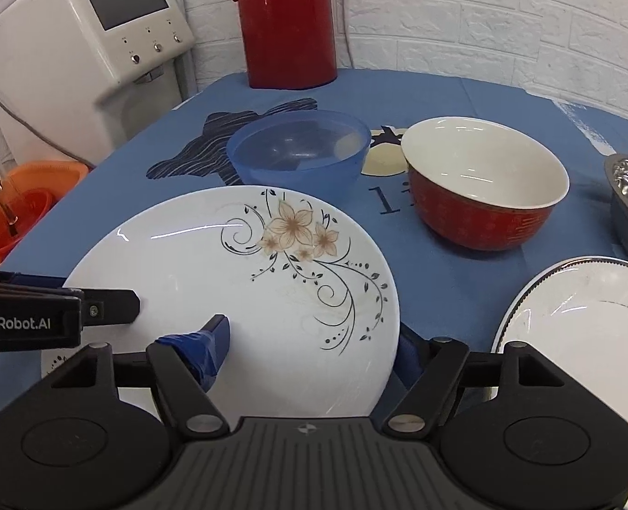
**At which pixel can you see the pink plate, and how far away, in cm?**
I can't spot any pink plate.

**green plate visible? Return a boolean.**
false

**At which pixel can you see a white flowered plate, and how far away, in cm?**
240,288, 17 centimetres

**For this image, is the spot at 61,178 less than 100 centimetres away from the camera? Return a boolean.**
true

